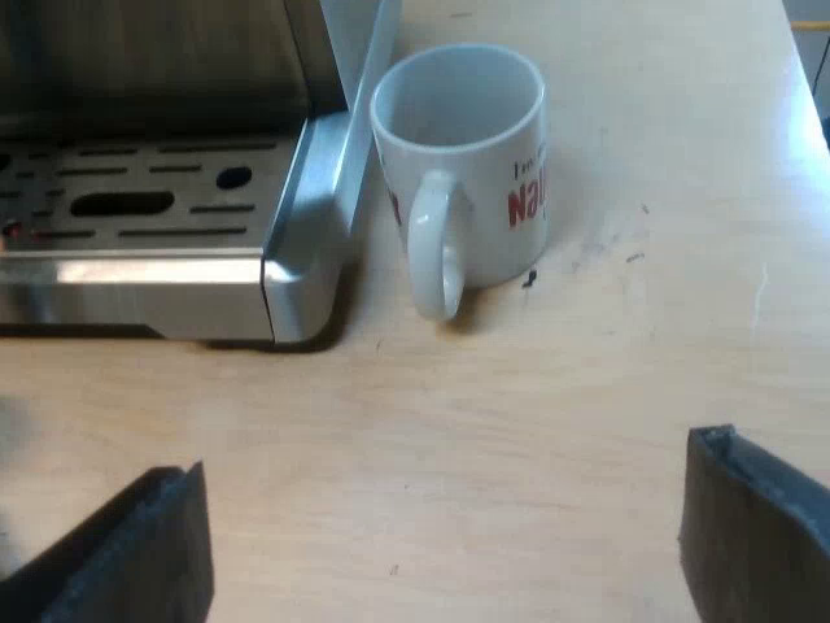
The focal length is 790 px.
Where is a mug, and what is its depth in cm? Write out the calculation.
Position in the image: (486, 234)
Endpoints: (443, 46), (502, 282)
Size in the image = sqrt((502 - 443)**2 + (282 - 46)**2) = 243 px
Physical size ~ 12.1 cm
Depth = focal length * physical size / size in the image = 790 * 12.1 / 243 = 39.3 cm
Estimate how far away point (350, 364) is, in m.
0.40
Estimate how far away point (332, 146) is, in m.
0.42
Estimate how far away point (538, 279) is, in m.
0.42
